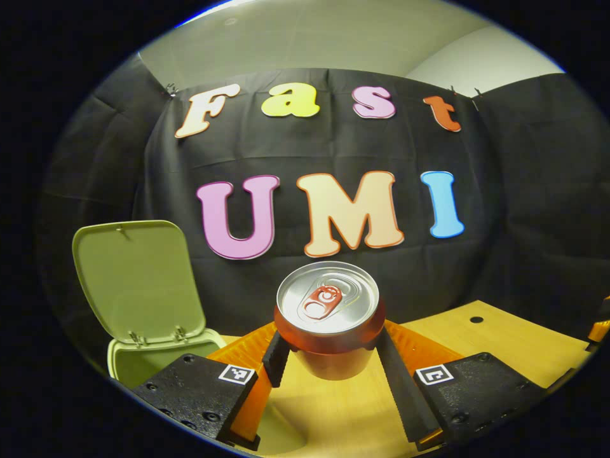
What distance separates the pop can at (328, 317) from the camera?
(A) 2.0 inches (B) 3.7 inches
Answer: B
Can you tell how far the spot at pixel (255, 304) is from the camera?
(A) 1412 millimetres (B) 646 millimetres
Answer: B
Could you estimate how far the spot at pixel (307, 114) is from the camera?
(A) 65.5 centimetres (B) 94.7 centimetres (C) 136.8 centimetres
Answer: A
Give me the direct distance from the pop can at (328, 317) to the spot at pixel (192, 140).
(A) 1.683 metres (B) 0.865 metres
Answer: B
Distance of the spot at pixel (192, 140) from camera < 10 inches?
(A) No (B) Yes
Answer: A
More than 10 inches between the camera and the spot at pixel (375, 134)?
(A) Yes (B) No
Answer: A
